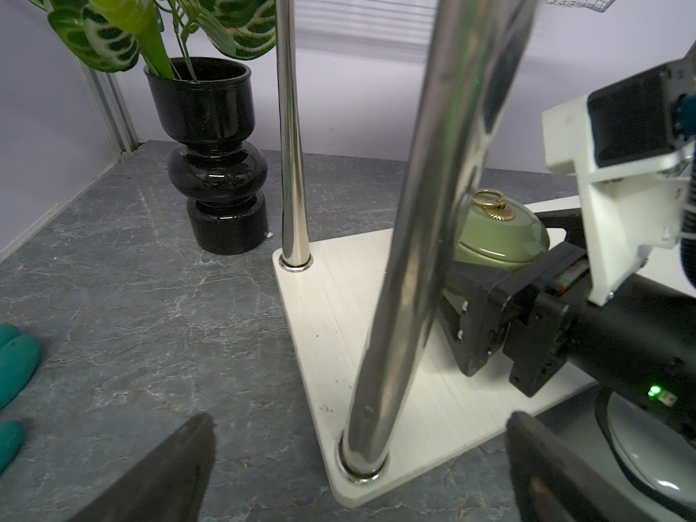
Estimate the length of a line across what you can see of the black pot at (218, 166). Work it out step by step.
Real size ≈ 8.9 cm
Edges: (168, 166), (253, 146)
Apparent size = √((253 - 168)² + (166 - 146)²) = 87 px
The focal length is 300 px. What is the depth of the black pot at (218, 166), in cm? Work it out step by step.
Distance from the camera = focal length · real size / apparent size = 300 · 8.9 / 87 = 30.7 cm
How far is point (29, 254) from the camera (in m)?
0.336
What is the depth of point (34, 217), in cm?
42.1
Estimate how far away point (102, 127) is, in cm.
53.4
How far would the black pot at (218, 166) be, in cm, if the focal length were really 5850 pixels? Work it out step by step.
Distance from the camera = focal length · real size / apparent size = 5850 · 8.9 / 87 = 598.4 cm
